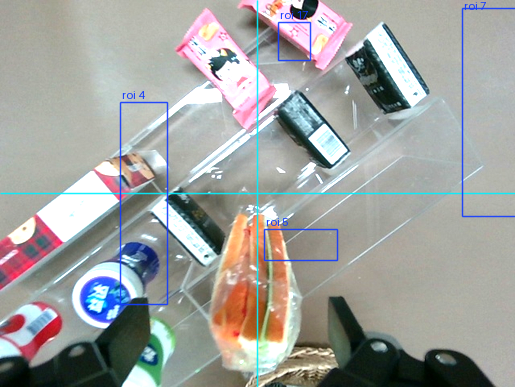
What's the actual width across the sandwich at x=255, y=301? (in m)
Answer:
0.061 m
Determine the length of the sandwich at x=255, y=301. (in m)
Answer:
0.120 m
